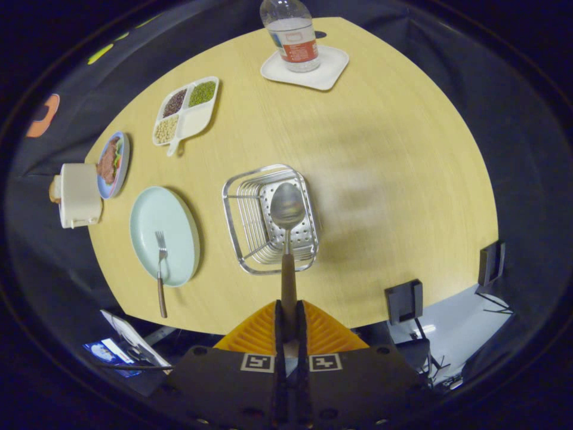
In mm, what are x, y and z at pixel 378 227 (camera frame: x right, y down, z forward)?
(119, 18, 229)

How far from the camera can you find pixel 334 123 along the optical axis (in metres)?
0.23

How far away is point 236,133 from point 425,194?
0.978ft

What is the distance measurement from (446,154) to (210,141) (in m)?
0.38

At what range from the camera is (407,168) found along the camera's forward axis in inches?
8.47

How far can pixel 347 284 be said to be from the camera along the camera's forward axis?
24.2cm

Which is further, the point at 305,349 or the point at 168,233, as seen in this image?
the point at 168,233

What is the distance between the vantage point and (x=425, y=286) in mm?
213

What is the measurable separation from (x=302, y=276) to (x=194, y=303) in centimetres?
24.0

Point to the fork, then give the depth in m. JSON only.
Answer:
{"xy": [160, 269], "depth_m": 0.318}

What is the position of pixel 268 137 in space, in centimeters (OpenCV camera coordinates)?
(-2.7, -13.0, 25.8)

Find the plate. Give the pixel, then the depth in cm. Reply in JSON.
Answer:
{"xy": [163, 215], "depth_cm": 30.8}

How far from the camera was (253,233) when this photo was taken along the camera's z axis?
27.1cm

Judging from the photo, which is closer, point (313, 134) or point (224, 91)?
point (313, 134)

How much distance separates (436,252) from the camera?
0.685ft

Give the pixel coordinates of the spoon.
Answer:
(286, 224)

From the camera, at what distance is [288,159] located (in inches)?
9.98

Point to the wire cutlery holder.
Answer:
(243,239)

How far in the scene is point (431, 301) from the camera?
0.686 ft

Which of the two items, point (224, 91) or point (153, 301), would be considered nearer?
point (224, 91)

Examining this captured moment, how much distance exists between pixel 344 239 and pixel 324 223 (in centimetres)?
3.6
